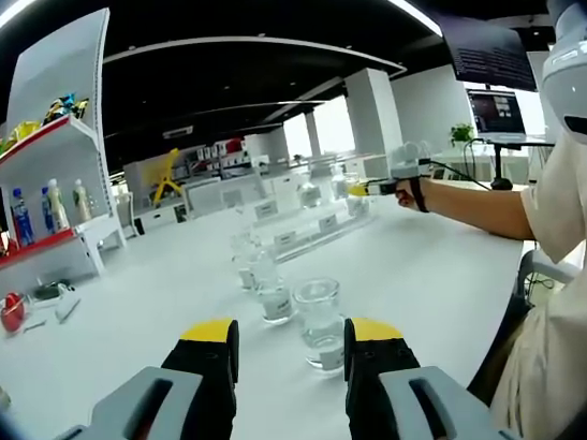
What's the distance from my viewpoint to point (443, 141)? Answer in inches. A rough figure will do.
158

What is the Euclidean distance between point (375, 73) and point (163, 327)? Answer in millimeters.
5148

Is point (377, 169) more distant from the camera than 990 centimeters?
no

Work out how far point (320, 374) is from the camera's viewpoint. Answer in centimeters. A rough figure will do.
18

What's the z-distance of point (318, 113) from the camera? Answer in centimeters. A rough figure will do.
514

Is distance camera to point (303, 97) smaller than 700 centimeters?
yes

